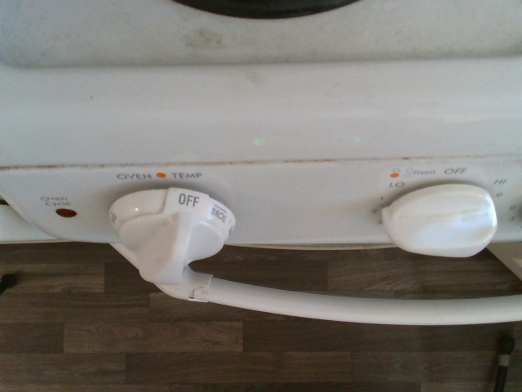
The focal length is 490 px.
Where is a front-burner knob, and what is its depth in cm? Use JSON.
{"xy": [440, 219], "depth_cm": 22.7}
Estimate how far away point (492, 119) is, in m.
0.194
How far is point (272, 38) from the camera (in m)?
0.200
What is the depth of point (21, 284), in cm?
117.3
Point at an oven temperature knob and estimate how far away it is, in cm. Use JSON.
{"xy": [172, 224], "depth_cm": 21.4}
